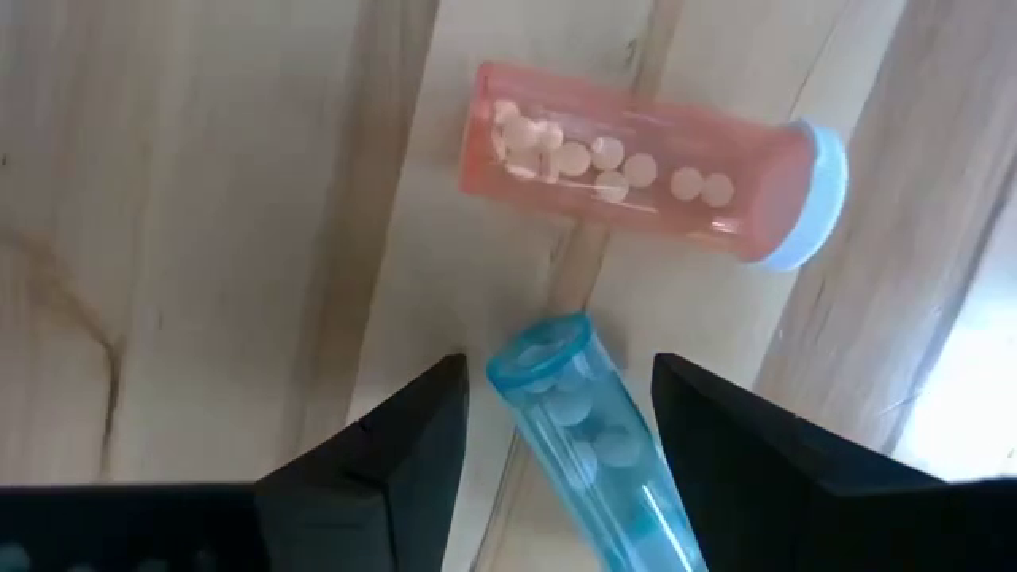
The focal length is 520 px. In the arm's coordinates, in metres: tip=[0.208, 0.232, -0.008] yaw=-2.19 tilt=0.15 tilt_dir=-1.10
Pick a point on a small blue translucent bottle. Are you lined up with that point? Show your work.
Small blue translucent bottle: at (552, 372)
Spot straight below the gripper: (568, 372)
Offset right in the picture ≈ -0.005 m
Offset up in the picture ≈ 0.003 m
Picture right, in the arm's axes = (cos(yaw), sin(yaw)) = (cos(-2.19), sin(-2.19)) = (-0.580, -0.814)
Picture up, in the arm's axes = (-sin(yaw), cos(yaw)) = (0.814, -0.580)
Move = offset right · picture right + offset up · picture up = -0.005 · (-0.580, -0.814) + 0.003 · (0.814, -0.580) = (0.005, 0.002) m
Goal = tip + move = (0.208, 0.232) + (0.005, 0.002) = (0.213, 0.234) m
Length of the move = √(0.005² + 0.002²) = 0.005 m
Lined up (within 0.02 m)? 0.005 < 0.02, so yes
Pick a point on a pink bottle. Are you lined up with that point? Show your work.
Pink bottle: at (583, 151)
Spot straight below the gripper: (568, 372)
Offset right in the picture ≈ 0.002 m
Offset up in the picture ≈ 0.046 m
Picture right, in the arm's axes = (cos(yaw), sin(yaw)) = (cos(-2.19), sin(-2.19)) = (-0.580, -0.814)
Picture up, in the arm's axes = (-sin(yaw), cos(yaw)) = (0.814, -0.580)
Move = offset right · picture right + offset up · picture up = 0.002 · (-0.580, -0.814) + 0.046 · (0.814, -0.580) = (0.036, -0.028) m
Goal = tip + move = (0.208, 0.232) + (0.036, -0.028) = (0.244, 0.204) m
Length of the move = √(0.036² + (-0.028)²) = 0.046 m
Lined up (within 0.02 m)? 0.046 ≥ 0.02, so no
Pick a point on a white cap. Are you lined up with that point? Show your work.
White cap: at (811, 232)
Spot straight below the gripper: (568, 372)
Offset right in the picture ≈ 0.039 m
Offset up in the picture ≈ 0.031 m
Picture right, in the arm's axes = (cos(yaw), sin(yaw)) = (cos(-2.19), sin(-2.19)) = (-0.580, -0.814)
Picture up, in the arm's axes = (-sin(yaw), cos(yaw)) = (0.814, -0.580)
Move = offset right · picture right + offset up · picture up = 0.039 · (-0.580, -0.814) + 0.031 · (0.814, -0.580) = (0.003, -0.050) m
Goal = tip + move = (0.208, 0.232) + (0.003, -0.050) = (0.211, 0.182) m
Length of the move = √(0.003² + (-0.050)²) = 0.050 m
Lined up (within 0.02 m)? 0.050 ≥ 0.02, so no
